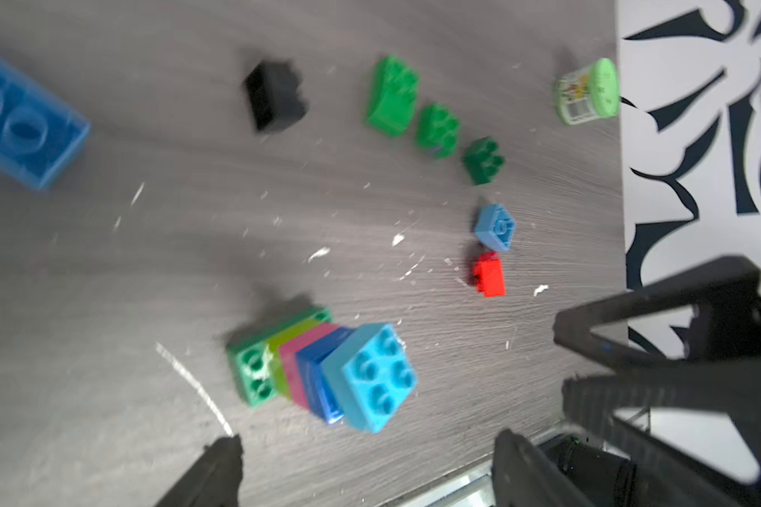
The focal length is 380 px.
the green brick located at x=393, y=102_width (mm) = 36
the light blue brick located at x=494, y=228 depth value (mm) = 357
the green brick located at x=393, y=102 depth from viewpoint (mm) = 285
